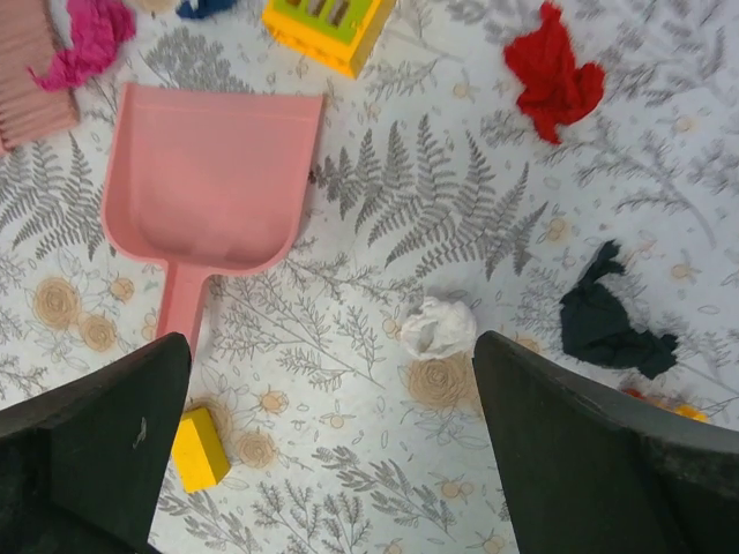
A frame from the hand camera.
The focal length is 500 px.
(1) Does the end effector need a leftward or rightward shift to align with the pink plastic dustpan @ <208, 173>?
Solution: left
(2) If we only count the gripper's forward direction, how far is the pink plastic dustpan @ <208, 173> from the fingertips? Answer in centimeters. Don't use digits.
Solution: twenty centimetres
